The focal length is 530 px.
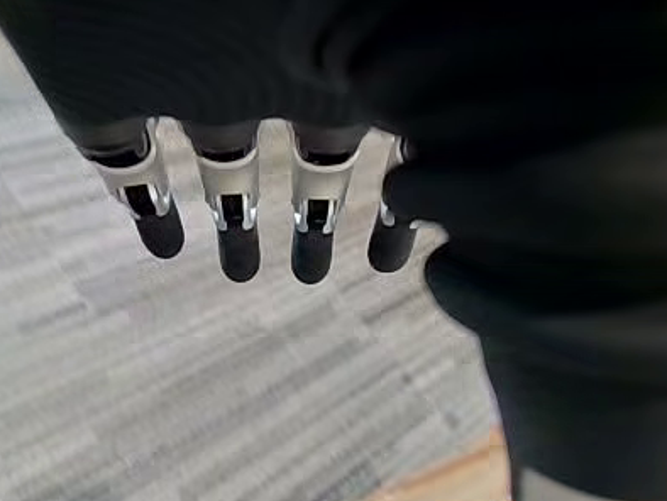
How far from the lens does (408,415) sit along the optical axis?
0.724 metres

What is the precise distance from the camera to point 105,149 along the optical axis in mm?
117

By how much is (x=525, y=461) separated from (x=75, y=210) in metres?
0.744

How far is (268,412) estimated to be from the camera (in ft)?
2.093

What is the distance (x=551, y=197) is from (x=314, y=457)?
0.636 meters

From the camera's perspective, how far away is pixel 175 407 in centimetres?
59.3

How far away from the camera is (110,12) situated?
0.213ft

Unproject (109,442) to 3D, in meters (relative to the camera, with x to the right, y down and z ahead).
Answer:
(-0.249, 0.211, 0.539)

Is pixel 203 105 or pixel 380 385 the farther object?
pixel 380 385

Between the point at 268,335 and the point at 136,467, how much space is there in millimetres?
247

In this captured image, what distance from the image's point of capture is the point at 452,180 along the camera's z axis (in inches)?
2.23

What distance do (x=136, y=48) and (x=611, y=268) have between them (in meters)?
0.060

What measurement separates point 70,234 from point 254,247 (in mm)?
579

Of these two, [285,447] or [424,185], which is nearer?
[424,185]

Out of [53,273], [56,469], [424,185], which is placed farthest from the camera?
[53,273]

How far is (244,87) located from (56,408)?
1.912 ft

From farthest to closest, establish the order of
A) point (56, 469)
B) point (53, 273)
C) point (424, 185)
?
point (53, 273) → point (56, 469) → point (424, 185)

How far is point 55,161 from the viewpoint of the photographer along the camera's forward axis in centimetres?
73.6

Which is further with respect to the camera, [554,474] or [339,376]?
[339,376]

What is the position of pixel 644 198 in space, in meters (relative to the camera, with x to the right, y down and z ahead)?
(0.025, -0.004, 0.046)

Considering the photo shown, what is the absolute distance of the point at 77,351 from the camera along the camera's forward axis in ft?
1.926

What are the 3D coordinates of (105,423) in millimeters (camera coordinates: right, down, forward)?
(-257, 194, 550)

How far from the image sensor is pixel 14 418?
20.27 inches
